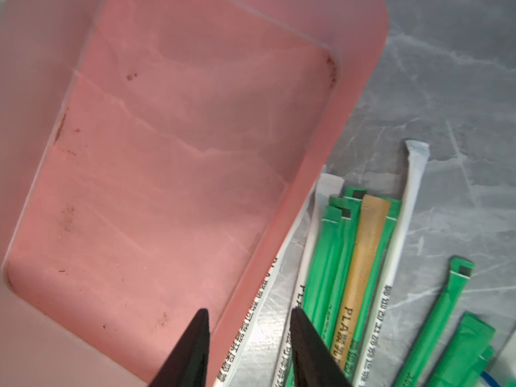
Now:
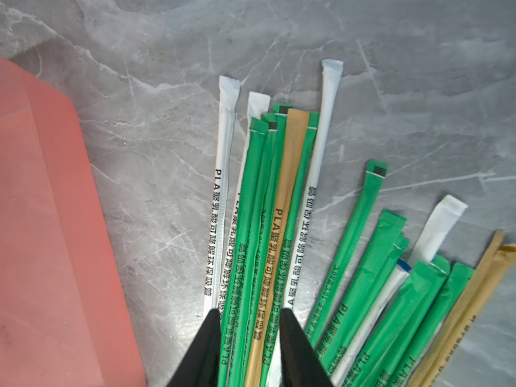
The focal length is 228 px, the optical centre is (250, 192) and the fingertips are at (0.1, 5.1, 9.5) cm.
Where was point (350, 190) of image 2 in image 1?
[428, 287]
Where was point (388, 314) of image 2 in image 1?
out of view
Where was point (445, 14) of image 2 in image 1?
out of view
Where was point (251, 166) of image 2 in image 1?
[320, 257]
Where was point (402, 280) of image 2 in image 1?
out of view
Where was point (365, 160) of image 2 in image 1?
[448, 256]
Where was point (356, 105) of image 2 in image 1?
[440, 194]
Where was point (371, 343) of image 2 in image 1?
out of view
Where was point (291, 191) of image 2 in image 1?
[364, 289]
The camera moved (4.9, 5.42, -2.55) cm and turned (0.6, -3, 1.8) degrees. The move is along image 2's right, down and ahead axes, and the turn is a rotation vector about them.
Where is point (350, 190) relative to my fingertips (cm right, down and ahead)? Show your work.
In image 1: (428, 287)
Lens distortion: small
Corrected for the turn = (428, 287) rotated by (-0.6, 3, -1.8) degrees = (452, 288)
Shift in x = 452 - 350 = 102 px
Pixels from centre = 452 - 250 = 202 px
Depth = (focal length × move right - pixels from centre × move ahead) / shift = (228 × 4.9 - 202 × (-2.55)) / 102 = (1117.2 - (-515.1)) / 102 = 1632.3 / 102 = 16.0 cm
Right of the camera = (x - centre x) × depth / focal length = (350 - 250) × 16.0 / 228 = 7.0 cm
Down from the camera = (y - centre y) × depth / focal length = (190 - 192) × 16.0 / 228 = -0.1 cm
From the fingertips = (right, down, depth) - fingertips = (7.0, -0.1, 16.0) - (0.1, 5.1, 9.5) = (6.9, -5.2, 6.5) cm
Would the fingertips close on that exact spot? no
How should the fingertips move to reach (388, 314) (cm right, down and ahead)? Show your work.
In image 1: out of view, so can't triangulate
Estimated depth ≈ 15.0 cm
Right of the camera ≈ 9.1 cm
Down from the camera ≈ 7.5 cm
From the fingertips = (right, down, depth) - fingertips = (9.1, 7.5, 15.0) - (0.1, 5.1, 9.5) = (9.0, 2.4, 5.5) cm
Would the fingertips close on that exact spot? no
